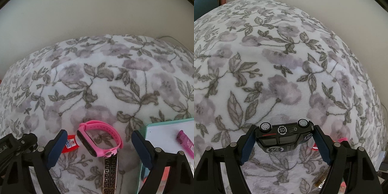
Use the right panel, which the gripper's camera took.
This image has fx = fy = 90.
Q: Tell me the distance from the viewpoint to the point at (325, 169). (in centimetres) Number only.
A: 14.7
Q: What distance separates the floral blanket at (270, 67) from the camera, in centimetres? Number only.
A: 16.3
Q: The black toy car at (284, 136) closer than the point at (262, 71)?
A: Yes
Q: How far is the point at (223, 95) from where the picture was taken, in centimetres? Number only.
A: 12.8
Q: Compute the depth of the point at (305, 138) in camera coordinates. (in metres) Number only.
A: 0.102
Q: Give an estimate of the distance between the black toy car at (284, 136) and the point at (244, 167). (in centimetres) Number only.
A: 11.1
